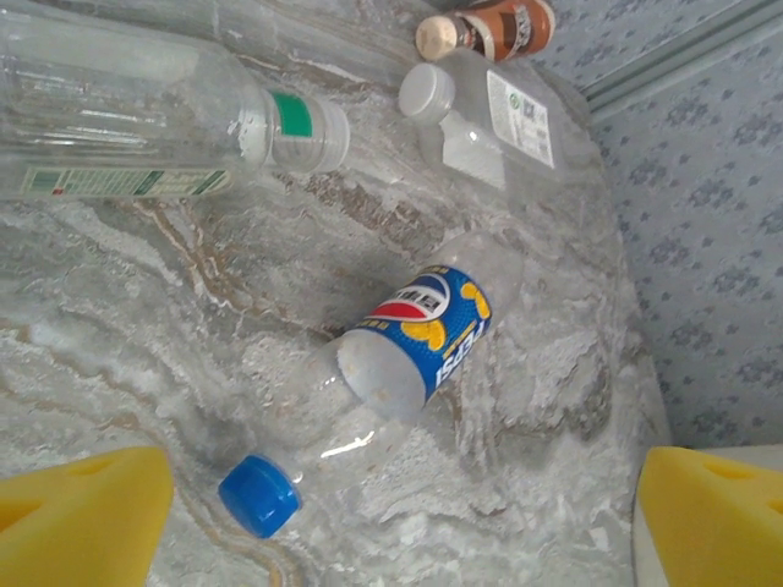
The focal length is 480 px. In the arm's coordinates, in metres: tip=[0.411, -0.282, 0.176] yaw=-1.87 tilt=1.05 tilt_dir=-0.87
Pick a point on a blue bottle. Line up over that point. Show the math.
Blue bottle: pixel (422, 323)
Going straight down, the gripper lands at: (149, 476)
Gap right in the picture ≈ 0.101 m
Gap up in the picture ≈ 0.076 m
Picture right, in the arm's axes = (cos(yaw), sin(yaw)) = (cos(-1.87), sin(-1.87)) = (-0.295, -0.956)
Picture up, in the arm's axes = (-sin(yaw), cos(yaw)) = (0.956, -0.295)
Move = gap right · picture right + gap up · picture up = 0.101 · (-0.295, -0.956) + 0.076 · (0.956, -0.295) = (0.043, -0.119) m
New position = tip + move = (0.411, -0.282) + (0.043, -0.119) = (0.454, -0.401) m
Distance to move = √(0.043² + (-0.119)²) = 0.127 m
Lined up to begin with (within 0.02 m)? 0.127 ≥ 0.02, so no
